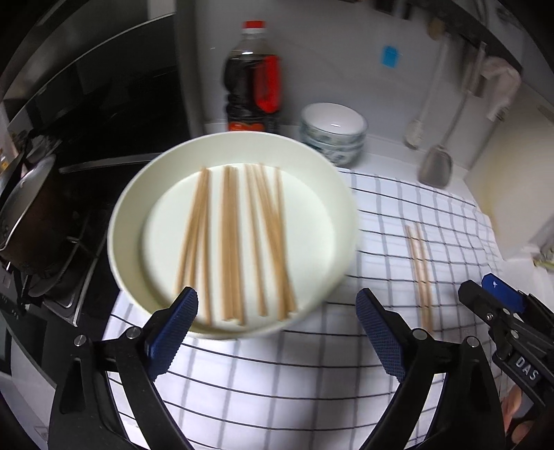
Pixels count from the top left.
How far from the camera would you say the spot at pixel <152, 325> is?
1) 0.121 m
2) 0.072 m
2) 0.072 m
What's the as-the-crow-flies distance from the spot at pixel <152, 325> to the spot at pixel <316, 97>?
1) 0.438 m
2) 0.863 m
1) 0.438 m
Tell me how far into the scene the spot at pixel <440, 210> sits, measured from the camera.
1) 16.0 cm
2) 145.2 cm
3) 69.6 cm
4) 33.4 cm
4) 33.4 cm
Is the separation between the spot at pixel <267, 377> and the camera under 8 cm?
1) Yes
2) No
2) No
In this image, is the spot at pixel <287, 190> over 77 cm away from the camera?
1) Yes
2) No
2) No
